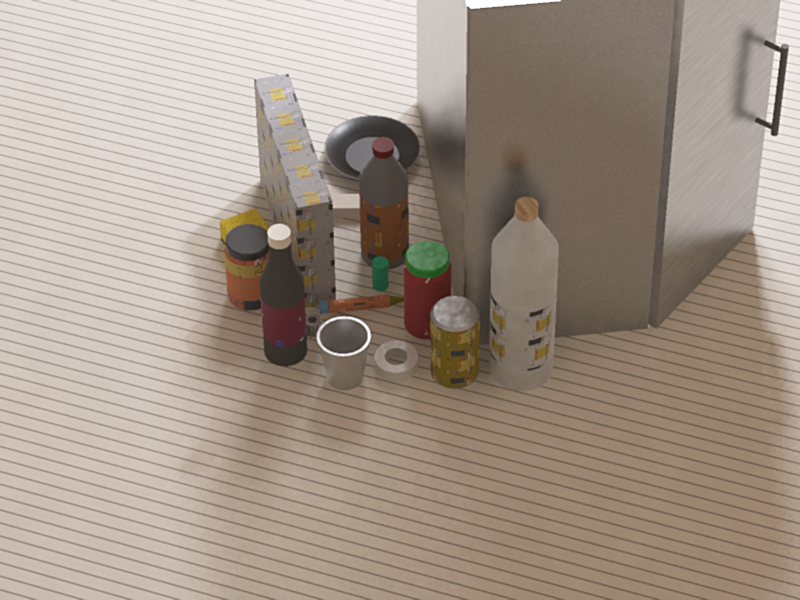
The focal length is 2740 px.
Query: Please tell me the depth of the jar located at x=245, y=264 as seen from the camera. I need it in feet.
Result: 12.4
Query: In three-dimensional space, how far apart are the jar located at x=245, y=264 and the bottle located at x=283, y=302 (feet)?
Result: 0.4
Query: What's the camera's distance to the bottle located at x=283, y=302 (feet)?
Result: 12.1
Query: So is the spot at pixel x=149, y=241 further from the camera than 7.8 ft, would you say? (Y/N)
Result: Y
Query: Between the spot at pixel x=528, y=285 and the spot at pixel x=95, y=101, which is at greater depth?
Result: spot at pixel x=95, y=101
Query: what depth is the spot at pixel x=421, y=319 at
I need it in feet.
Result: 12.4
